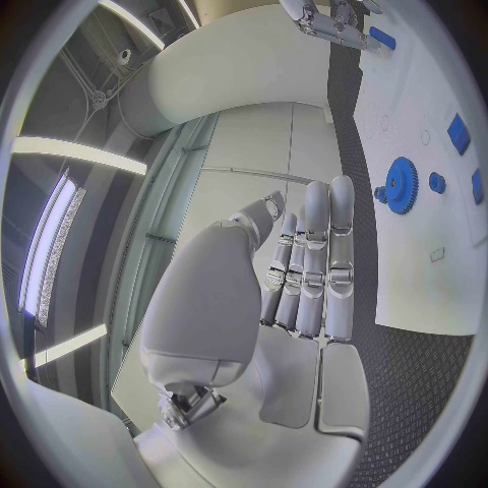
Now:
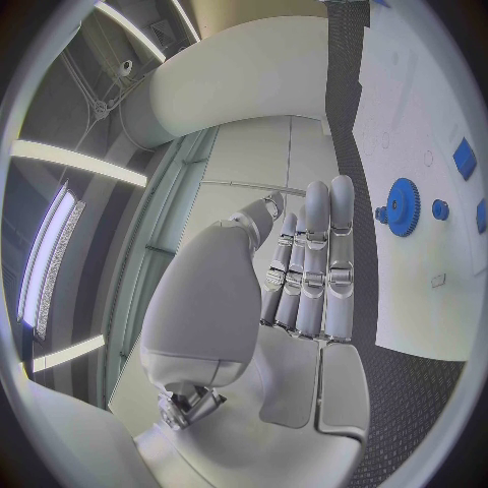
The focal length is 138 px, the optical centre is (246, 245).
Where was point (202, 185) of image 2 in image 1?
[203, 172]
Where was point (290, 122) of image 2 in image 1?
[292, 107]
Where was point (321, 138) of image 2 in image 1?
[323, 126]
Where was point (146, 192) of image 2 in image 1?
[146, 180]
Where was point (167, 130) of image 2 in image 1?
[166, 118]
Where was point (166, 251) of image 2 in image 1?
[166, 239]
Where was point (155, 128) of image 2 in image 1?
[154, 116]
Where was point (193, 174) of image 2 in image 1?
[193, 161]
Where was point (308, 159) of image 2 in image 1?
[309, 146]
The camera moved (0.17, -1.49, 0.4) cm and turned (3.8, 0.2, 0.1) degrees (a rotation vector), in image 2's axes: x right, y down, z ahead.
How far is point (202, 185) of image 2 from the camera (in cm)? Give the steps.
Same point in image 1: (203, 172)
Lens distortion: too large to triangulate
Depth by eye ≈ 140.1 cm
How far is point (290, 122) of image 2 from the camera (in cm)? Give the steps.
Same point in image 1: (292, 107)
Lens distortion: too large to triangulate
Depth by eye ≈ 138.8 cm
